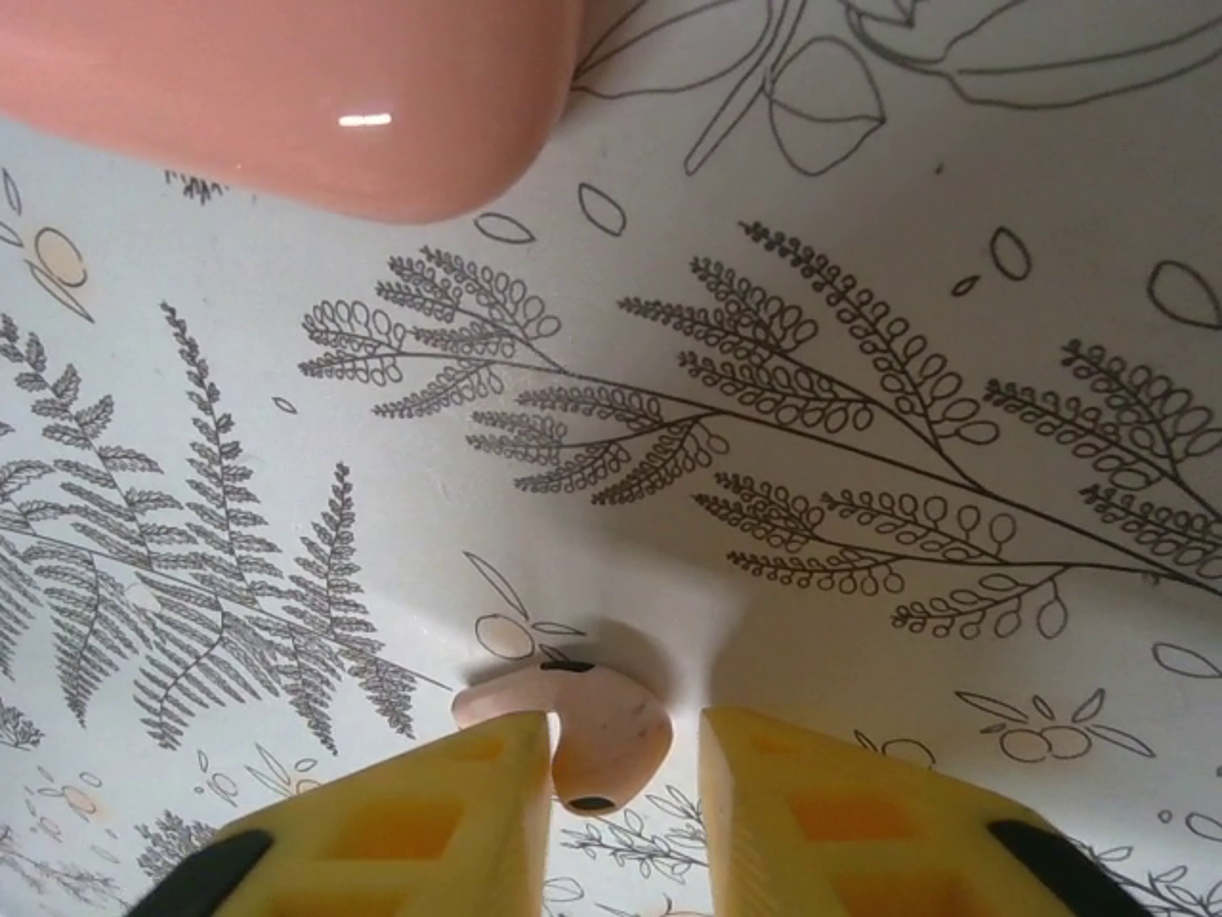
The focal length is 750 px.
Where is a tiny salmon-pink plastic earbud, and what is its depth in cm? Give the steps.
Position in the image: (617, 734)
Opposite edges: (509, 674), (649, 781)
Size in pixels = sqrt((649 - 509)**2 + (781 - 674)**2) = 176 px
Physical size ~ 2.3 cm
Distance = focal length * physical size / size in pixels = 750 * 2.3 / 176 = 9.8 cm
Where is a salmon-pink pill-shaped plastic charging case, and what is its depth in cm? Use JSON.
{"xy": [379, 109], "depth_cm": 5.0}
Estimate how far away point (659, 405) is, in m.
0.08
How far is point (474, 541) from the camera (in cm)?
9.3
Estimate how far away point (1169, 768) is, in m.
0.08
